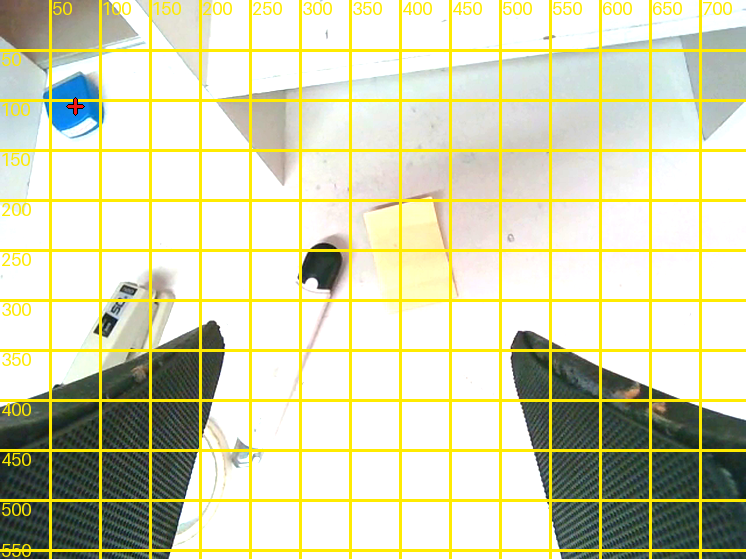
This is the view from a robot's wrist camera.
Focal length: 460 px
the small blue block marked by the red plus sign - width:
49 millimetres
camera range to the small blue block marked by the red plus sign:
405 millimetres
